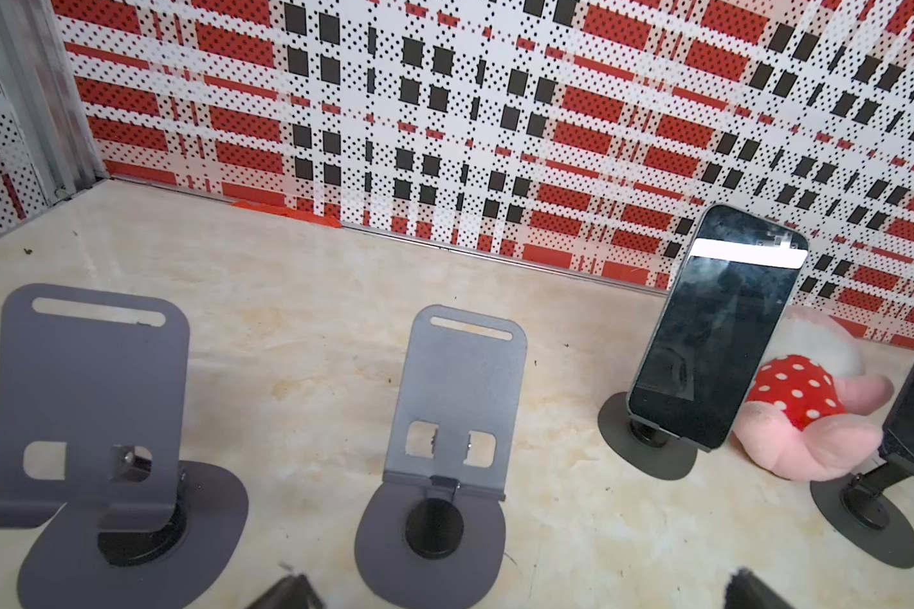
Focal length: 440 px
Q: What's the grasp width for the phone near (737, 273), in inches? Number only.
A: 2.8
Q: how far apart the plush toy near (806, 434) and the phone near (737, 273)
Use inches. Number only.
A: 5.3
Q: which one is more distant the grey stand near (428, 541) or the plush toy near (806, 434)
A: plush toy
